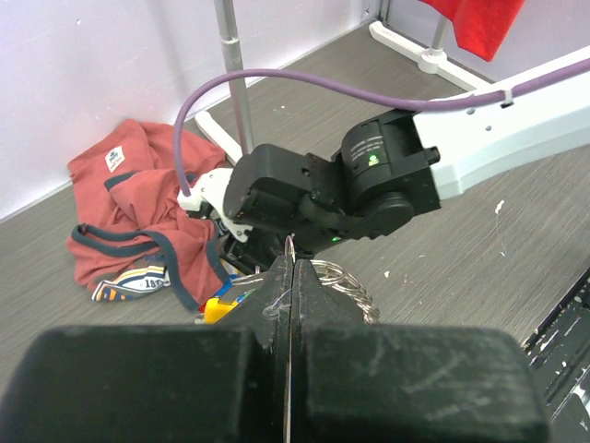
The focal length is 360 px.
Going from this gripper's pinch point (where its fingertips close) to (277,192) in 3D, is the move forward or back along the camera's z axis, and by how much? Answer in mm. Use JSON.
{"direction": "forward", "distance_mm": 125}

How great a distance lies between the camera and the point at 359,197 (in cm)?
26.6

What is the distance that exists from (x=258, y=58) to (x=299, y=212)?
2.071 ft

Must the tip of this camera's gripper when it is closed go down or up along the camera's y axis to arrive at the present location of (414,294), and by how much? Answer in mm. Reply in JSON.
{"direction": "down", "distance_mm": 88}

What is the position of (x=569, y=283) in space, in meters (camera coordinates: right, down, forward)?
(0.401, 0.089, 0.522)

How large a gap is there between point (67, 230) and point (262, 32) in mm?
549

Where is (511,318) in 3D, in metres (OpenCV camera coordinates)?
(0.302, 0.134, 0.500)

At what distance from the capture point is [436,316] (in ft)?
1.67

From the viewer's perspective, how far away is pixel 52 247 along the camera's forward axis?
1.977 feet

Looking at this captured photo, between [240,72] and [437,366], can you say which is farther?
[240,72]

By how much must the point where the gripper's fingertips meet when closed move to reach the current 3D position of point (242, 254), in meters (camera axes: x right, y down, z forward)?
(-0.051, 0.015, 0.222)

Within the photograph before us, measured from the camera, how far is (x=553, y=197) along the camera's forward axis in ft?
1.99

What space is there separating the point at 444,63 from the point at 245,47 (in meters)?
0.43

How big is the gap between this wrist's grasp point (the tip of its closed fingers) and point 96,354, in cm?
11.7

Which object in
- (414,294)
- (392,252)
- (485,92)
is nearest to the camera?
(485,92)

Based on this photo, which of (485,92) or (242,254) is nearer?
(485,92)

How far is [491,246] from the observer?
56.1 centimetres

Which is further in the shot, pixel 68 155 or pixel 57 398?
pixel 68 155

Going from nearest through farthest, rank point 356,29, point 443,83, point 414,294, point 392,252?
point 414,294, point 392,252, point 443,83, point 356,29

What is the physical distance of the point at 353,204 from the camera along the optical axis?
27.4cm

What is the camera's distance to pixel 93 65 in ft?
1.96

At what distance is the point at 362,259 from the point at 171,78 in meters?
0.51

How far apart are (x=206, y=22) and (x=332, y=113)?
0.29 metres

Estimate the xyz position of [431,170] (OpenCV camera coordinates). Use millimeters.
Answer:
(94, -36, 249)

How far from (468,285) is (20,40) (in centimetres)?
74.4

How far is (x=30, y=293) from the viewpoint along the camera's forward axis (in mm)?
559

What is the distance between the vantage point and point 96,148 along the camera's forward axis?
2.245 feet
